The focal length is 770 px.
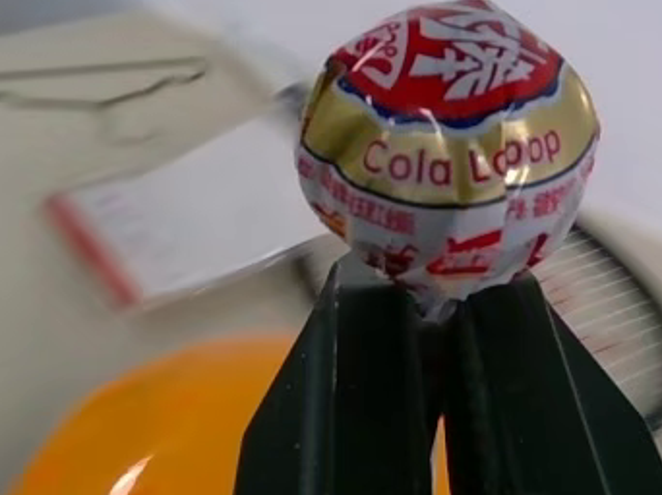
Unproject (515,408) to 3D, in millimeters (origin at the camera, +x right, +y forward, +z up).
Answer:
(16, 65, -14)

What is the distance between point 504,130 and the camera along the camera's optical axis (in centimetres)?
6.7

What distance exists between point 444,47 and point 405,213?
0.02m

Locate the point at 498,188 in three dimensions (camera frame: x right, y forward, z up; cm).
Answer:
(1.5, 6.7, 0.5)

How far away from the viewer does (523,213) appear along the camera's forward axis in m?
0.07

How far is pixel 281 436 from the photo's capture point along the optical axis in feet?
0.22

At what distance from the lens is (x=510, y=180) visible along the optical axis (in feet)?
0.22

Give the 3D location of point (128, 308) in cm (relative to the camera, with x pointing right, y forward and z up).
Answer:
(-13.3, 51.6, -3.9)

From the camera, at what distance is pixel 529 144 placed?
0.07 m

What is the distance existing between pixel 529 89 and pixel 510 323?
22mm

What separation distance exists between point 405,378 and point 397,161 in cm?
1.9

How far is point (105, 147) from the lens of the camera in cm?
67.4

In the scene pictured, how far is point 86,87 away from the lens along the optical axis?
75.4 cm

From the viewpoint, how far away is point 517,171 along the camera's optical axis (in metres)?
0.07

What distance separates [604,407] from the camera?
0.07 meters
